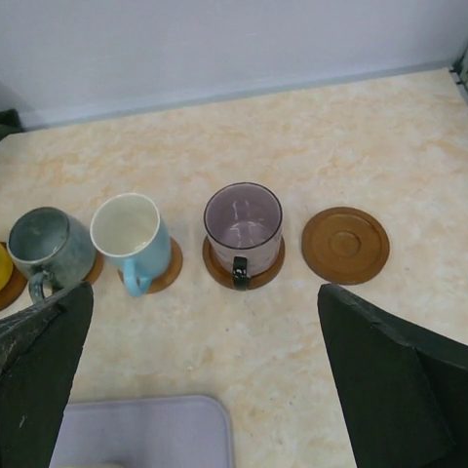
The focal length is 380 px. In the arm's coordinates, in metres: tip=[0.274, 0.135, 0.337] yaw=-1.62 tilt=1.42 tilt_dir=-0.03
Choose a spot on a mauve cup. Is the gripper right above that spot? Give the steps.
Mauve cup: pixel (244, 212)
Spot straight below the gripper: (251, 404)
Offset right in the image ≈ 0.005 m
Offset up in the image ≈ 0.220 m
Image right, in the arm's axes = (cos(yaw), sin(yaw)) = (cos(-1.62), sin(-1.62)) = (-0.049, -0.999)
Image up, in the arm's axes = (-sin(yaw), cos(yaw)) = (0.999, -0.049)
Move = offset right × image right + offset up × image up = 0.005 × (-0.049, -0.999) + 0.220 × (0.999, -0.049) = (0.220, -0.016) m
New position = tip + move = (0.274, 0.135) + (0.220, -0.016) = (0.494, 0.119) m
Length of the move = √(0.220² + (-0.016)²) = 0.221 m
Lined up (within 0.02 m)? 0.221 ≥ 0.02, so no
